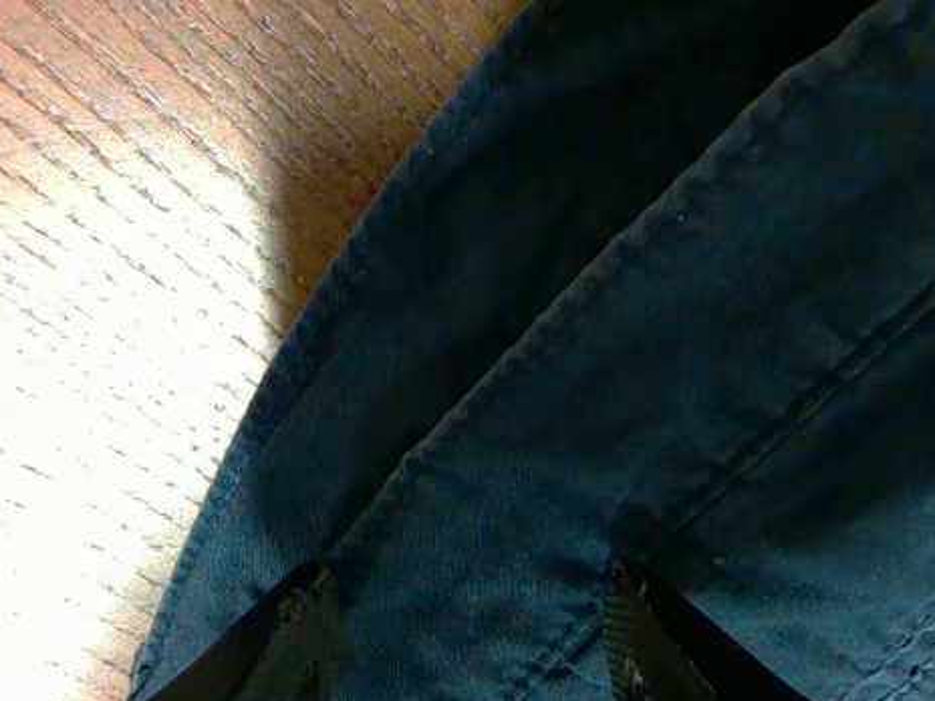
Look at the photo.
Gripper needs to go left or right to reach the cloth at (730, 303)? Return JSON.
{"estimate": "right"}
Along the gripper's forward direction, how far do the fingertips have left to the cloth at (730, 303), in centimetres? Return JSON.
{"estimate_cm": 2.6}
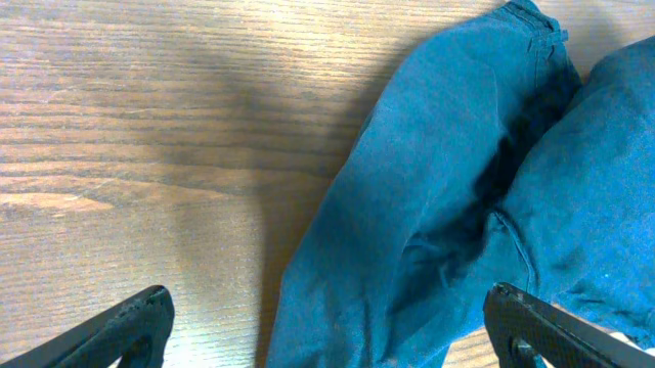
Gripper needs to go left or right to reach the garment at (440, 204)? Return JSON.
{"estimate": "right"}
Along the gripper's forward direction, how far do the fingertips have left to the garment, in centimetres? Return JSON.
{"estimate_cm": 11.5}
